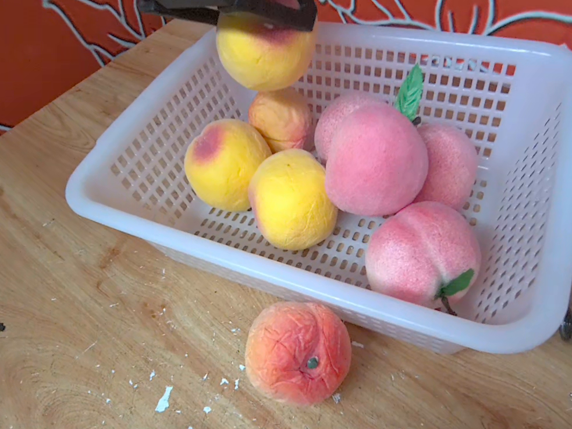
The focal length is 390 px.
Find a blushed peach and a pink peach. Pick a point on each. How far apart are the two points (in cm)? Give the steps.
Blushed peach: pixel (299, 345), depth ≈ 24.7 cm
Pink peach: pixel (423, 248), depth ≈ 26.1 cm
Offset in the image plane ≈ 10.1 cm
Depth offset = 26.1 - 24.7 = 1.4 cm
Straight-line distance = √(offset in the image plane² + depth offset²) = √(10.1² + 1.4²) = 10.2 cm
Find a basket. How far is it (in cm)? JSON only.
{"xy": [505, 88], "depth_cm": 33.8}
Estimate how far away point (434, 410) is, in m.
0.278
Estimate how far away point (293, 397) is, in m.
0.252
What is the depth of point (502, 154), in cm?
36.5
